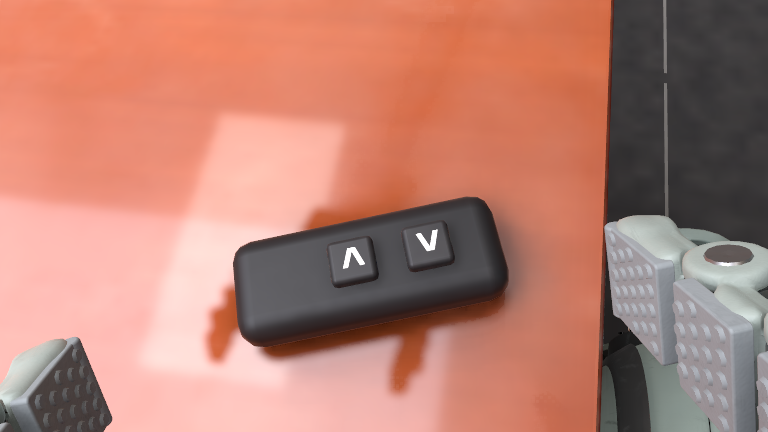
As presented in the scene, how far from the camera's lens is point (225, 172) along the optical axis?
0.887 feet

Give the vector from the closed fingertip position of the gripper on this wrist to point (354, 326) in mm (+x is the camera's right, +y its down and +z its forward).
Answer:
(-3, 14, 77)

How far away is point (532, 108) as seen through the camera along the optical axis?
26.8cm

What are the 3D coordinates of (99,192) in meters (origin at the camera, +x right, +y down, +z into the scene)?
(-0.118, -0.010, 0.273)

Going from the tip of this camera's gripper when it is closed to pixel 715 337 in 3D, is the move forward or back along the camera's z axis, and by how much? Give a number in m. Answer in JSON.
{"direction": "back", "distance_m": 0.046}

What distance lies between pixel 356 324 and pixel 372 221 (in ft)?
0.119

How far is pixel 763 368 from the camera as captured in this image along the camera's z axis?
91mm

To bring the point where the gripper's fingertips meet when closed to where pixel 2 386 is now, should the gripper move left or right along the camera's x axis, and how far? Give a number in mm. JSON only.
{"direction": "left", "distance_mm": 67}

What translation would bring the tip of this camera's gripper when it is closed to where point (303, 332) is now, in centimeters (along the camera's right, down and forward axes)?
(-2.0, 1.5, 7.5)

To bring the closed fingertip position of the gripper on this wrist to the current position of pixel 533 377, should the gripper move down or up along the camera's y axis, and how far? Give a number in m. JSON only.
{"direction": "down", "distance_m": 0.030}

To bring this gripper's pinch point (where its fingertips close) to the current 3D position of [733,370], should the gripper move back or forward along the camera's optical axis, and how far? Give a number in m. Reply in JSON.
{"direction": "back", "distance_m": 0.048}

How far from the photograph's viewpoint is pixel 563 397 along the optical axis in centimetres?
21.7

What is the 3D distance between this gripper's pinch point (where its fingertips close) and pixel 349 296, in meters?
0.072

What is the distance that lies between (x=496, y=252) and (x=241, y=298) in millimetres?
88

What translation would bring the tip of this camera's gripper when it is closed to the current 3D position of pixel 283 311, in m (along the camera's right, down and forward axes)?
(-0.026, 0.008, 0.073)

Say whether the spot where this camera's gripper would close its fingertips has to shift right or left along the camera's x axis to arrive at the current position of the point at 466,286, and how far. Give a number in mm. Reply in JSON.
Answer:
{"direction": "right", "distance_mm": 35}

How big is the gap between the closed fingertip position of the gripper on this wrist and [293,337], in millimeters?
82

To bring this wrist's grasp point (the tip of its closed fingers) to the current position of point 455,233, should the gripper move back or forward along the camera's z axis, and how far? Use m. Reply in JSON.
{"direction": "forward", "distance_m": 0.078}

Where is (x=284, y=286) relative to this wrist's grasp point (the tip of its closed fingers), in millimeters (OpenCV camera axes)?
(-26, 0, 76)

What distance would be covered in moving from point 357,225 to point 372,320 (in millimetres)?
34
